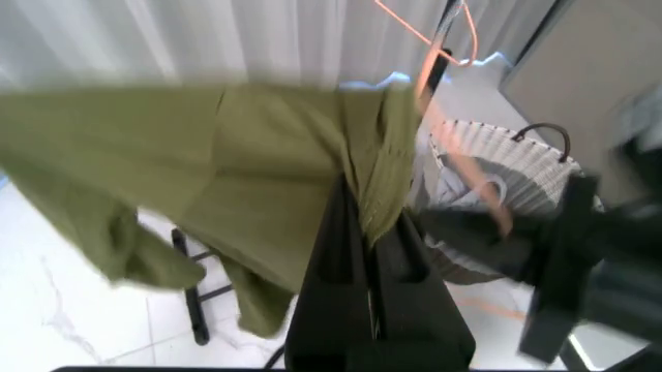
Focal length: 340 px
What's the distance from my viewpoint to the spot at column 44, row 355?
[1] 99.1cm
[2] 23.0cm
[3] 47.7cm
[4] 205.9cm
[1]
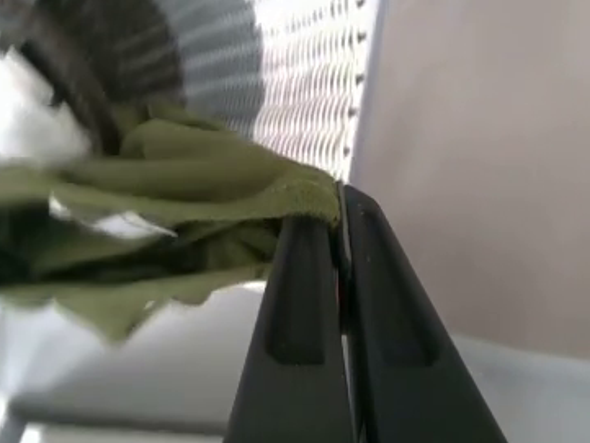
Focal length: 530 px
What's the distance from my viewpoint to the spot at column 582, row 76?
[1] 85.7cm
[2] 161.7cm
[1]
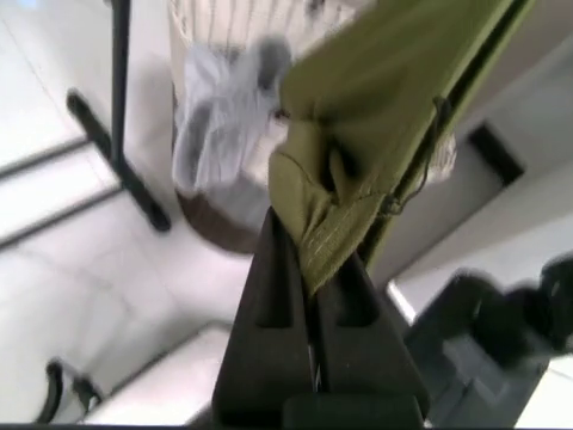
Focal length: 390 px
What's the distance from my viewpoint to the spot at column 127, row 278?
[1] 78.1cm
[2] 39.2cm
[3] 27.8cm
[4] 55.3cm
[1]
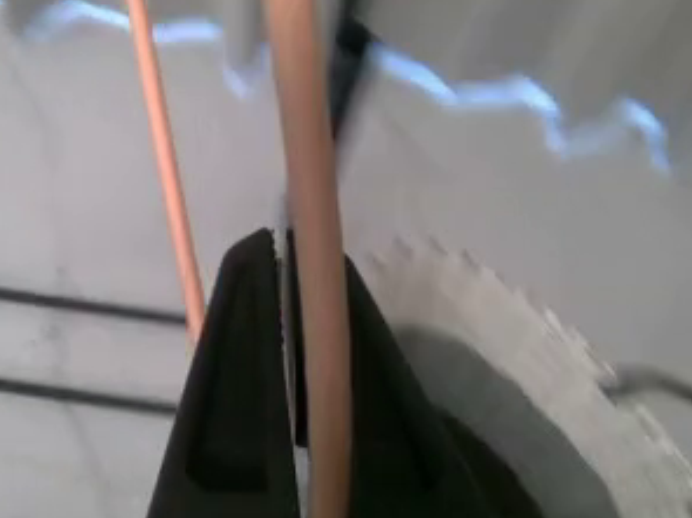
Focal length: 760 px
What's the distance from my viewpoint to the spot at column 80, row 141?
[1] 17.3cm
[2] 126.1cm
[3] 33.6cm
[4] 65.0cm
[2]
